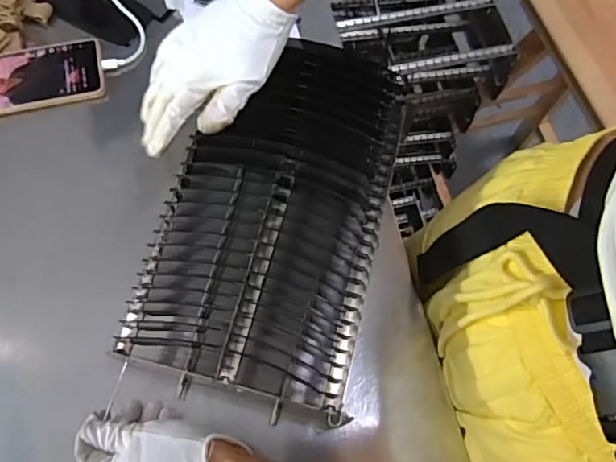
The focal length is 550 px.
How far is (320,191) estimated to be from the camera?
1.765ft

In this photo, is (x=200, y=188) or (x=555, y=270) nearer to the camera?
(x=555, y=270)

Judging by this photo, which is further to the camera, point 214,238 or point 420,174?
point 420,174

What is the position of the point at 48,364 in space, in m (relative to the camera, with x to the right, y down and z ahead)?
(-0.235, 0.121, 0.500)

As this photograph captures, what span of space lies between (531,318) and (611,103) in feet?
2.036

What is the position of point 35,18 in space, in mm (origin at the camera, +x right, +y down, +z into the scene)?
(-315, -245, 637)

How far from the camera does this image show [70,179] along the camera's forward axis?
1.902ft

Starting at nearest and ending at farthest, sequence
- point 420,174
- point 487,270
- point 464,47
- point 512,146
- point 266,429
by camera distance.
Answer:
1. point 487,270
2. point 266,429
3. point 464,47
4. point 420,174
5. point 512,146

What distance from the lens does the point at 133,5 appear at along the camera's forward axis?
0.640 metres

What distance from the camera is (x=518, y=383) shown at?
37.3cm

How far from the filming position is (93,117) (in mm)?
597

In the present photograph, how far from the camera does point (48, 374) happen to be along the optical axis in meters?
0.498

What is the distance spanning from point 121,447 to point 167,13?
1.583ft

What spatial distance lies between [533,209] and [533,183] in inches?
2.02

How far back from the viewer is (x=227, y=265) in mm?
500

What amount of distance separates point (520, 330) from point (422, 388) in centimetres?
16.3

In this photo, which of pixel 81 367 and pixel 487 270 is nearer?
pixel 487 270

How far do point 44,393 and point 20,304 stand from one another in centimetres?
8.8

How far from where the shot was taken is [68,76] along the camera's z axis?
59.8cm

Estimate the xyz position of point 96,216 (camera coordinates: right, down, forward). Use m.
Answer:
(-0.220, -0.015, 0.571)

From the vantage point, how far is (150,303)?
1.537ft

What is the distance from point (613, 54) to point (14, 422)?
3.067ft

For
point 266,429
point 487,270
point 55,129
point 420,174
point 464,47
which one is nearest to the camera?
point 487,270
